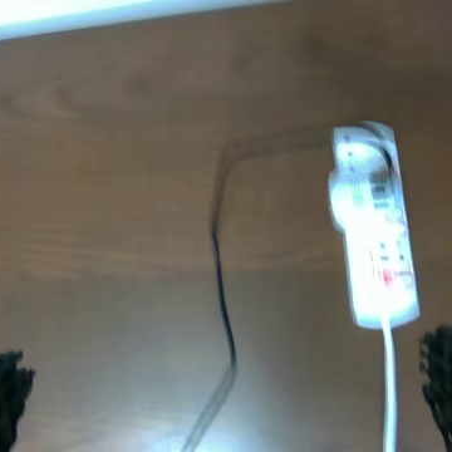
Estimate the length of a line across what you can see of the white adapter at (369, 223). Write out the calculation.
Real size: about 22.1 cm
Endpoints: (357, 127), (382, 317)
Size in pixels = sqrt((382 - 357)^2 + (317 - 127)^2) = 192 px
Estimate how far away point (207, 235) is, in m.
0.49
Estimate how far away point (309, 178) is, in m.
0.48
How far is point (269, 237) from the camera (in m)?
0.48
